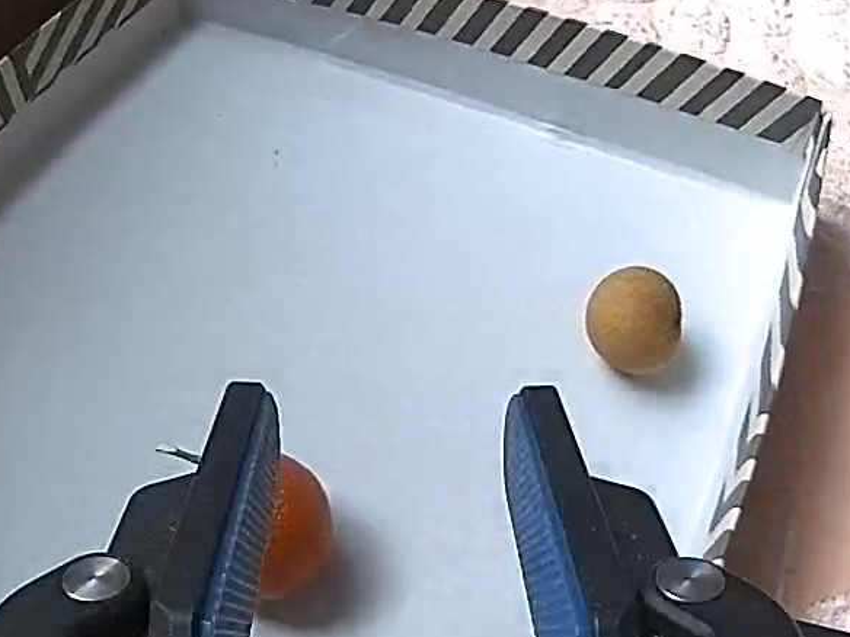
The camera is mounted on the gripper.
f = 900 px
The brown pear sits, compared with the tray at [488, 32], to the right in the photo.
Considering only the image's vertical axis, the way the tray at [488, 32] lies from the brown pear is up.
